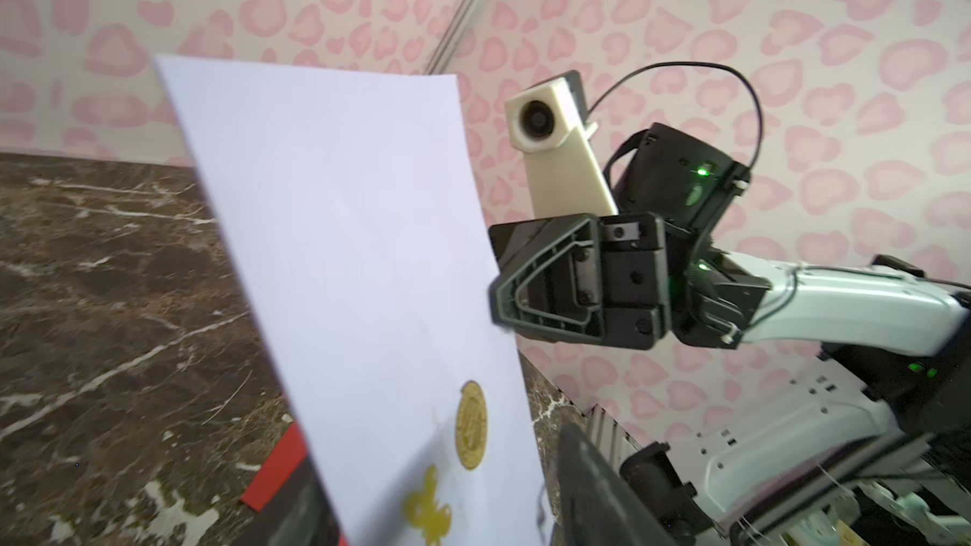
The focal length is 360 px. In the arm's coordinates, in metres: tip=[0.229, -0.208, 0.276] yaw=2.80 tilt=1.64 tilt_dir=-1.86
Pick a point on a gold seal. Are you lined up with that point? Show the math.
Gold seal: pixel (470, 425)
Going straight down, the gripper lands at: (429, 470)
Offset right in the picture ≈ 0.017 m
Offset up in the picture ≈ 0.024 m
Picture right, in the arm's axes = (cos(yaw), sin(yaw)) = (cos(2.80), sin(2.80)) = (-0.942, 0.335)
Picture up, in the arm's axes = (-sin(yaw), cos(yaw)) = (-0.335, -0.942)
Move = offset right * picture right + offset up * picture up = 0.017 * (-0.942, 0.335) + 0.024 * (-0.335, -0.942) = (-0.024, -0.017) m
New position = tip + move = (0.229, -0.208) + (-0.024, -0.017) = (0.205, -0.225) m
Distance to move = sqrt((-0.024)^2 + (-0.017)^2) = 0.029 m
Lined up (within 0.02 m)? 0.029 >= 0.02, so no
